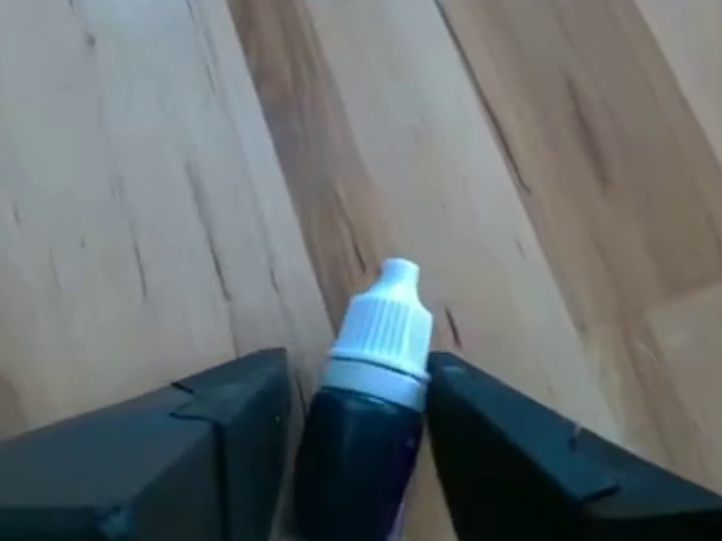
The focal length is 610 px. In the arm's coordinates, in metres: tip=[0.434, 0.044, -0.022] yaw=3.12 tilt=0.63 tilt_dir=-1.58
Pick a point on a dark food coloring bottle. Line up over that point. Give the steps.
Dark food coloring bottle: at (364, 409)
Where the gripper would land: (364, 377)
Error right in the picture ≈ -0.003 m
Error up in the picture ≈ -0.008 m
Picture right, in the arm's axes = (cos(yaw), sin(yaw)) = (cos(3.12), sin(3.12)) = (-1.000, 0.022)
Picture up, in the arm's axes = (-sin(yaw), cos(yaw)) = (-0.022, -1.000)
Move = error right * picture right + error up * picture up = -0.003 * (-1.000, 0.022) + (-0.008) * (-0.022, -1.000) = (0.003, 0.008) m
Target = tip + move = (0.434, 0.044) + (0.003, 0.008) = (0.437, 0.052) m
Length of the move = sqrt(0.003^2 + 0.008^2) = 0.009 m
Already lined up (within 0.02 m)? 0.009 < 0.02, so yes
